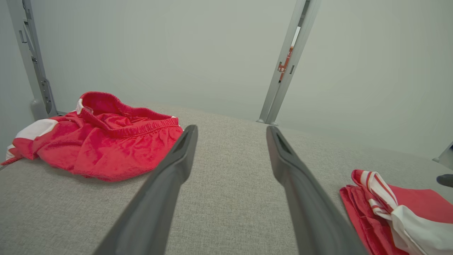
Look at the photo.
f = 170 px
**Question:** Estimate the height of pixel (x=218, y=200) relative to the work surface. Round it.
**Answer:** 0.00 m.

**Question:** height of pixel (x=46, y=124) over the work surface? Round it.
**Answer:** 0.03 m.

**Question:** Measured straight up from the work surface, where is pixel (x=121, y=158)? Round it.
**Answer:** 0.03 m.

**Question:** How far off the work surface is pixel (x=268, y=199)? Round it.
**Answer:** 0.00 m.

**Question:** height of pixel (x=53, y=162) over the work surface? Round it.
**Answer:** 0.02 m.

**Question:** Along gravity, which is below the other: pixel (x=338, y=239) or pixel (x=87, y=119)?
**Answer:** Pixel (x=87, y=119).

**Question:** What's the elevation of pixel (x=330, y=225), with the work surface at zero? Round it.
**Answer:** 0.16 m.

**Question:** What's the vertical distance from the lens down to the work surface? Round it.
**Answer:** 0.21 m.

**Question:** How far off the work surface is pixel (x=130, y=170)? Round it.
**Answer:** 0.02 m.

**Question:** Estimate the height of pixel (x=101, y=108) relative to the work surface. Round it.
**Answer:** 0.03 m.

